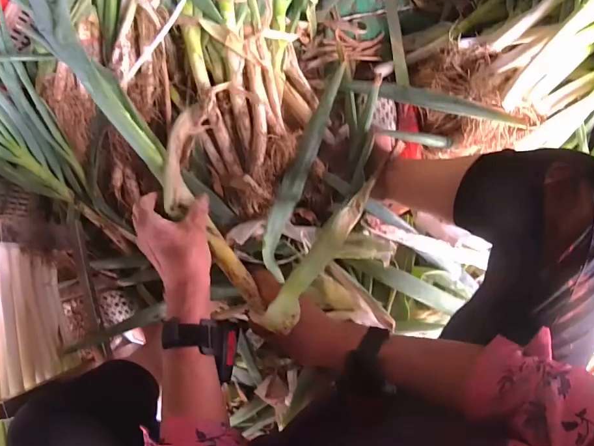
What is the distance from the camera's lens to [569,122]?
608mm

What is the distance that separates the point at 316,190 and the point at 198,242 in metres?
0.318

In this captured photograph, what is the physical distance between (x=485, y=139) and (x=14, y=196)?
37.38 inches

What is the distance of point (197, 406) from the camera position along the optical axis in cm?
32.6

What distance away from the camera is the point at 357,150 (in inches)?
26.32

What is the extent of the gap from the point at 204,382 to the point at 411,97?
0.546 metres

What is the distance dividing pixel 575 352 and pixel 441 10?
2.520 ft

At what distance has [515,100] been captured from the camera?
0.599 metres

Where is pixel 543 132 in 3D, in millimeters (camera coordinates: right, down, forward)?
(441, -171, 604)

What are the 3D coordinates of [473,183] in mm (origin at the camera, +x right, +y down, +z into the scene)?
(215, -52, 455)

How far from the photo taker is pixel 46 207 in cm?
80.7

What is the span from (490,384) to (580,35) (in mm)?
703

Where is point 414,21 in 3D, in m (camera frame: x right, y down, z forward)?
(0.270, -0.457, 0.792)

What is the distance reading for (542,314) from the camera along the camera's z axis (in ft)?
1.091

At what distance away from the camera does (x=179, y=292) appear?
37.3 cm

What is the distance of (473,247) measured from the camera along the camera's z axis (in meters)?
0.658

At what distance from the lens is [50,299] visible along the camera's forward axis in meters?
0.569
